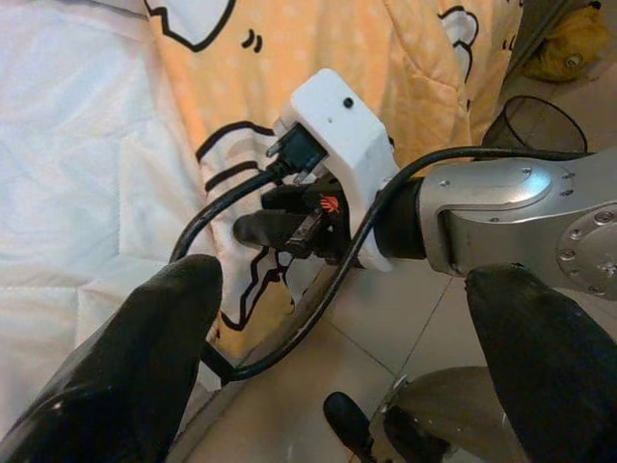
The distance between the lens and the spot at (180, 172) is 26.7 cm.
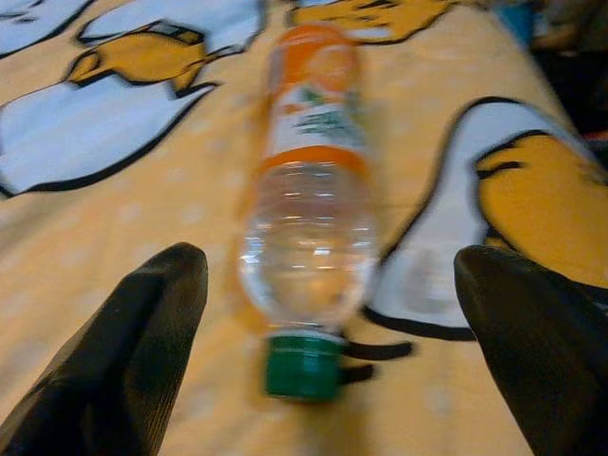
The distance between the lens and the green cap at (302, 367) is 13.7 cm.
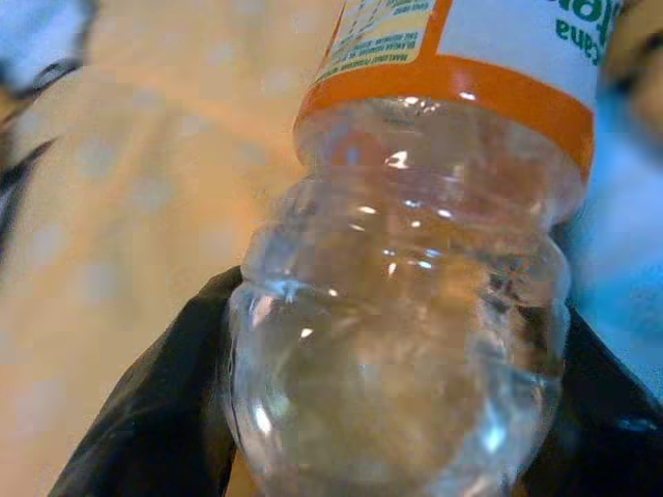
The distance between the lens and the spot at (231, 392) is 7.0 cm.
